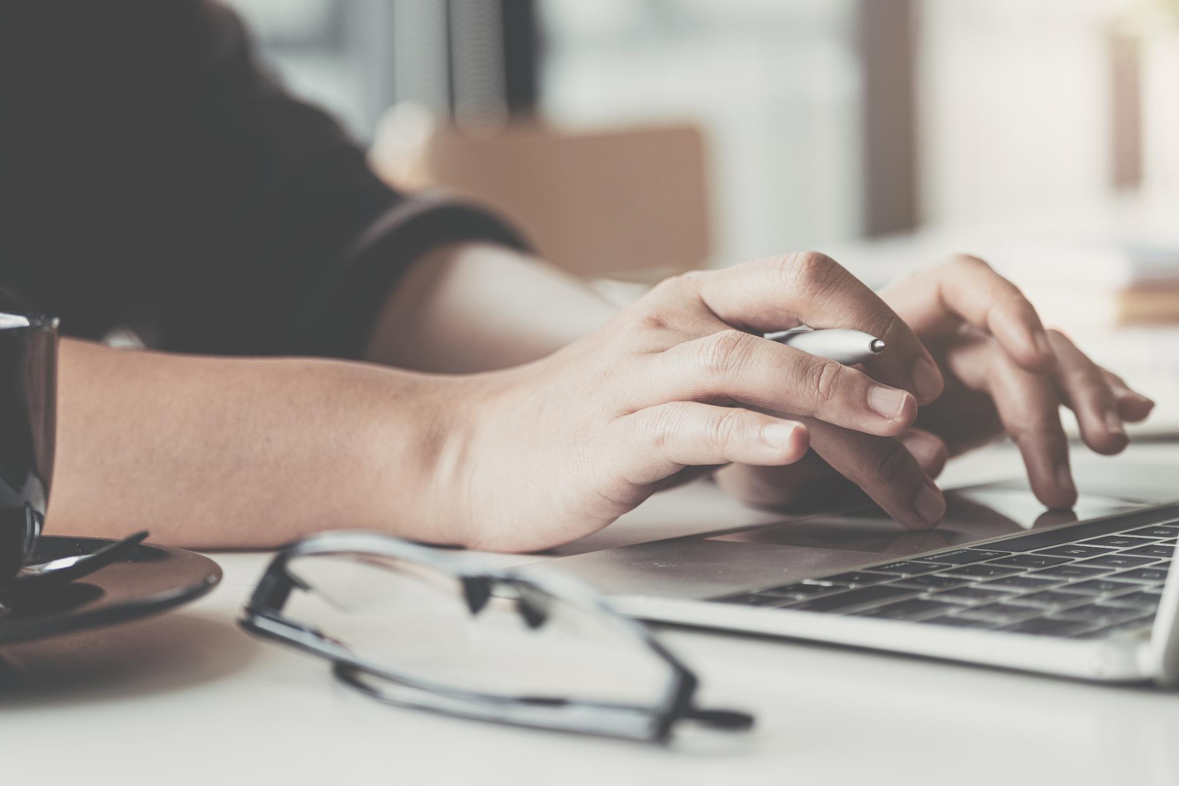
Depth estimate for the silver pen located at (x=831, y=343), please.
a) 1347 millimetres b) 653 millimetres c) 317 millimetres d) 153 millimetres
b
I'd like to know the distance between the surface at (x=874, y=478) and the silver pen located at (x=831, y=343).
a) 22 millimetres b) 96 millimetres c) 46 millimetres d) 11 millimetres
c
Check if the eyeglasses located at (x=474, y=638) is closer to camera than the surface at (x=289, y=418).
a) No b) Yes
b
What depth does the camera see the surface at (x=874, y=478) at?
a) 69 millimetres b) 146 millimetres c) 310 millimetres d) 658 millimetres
d
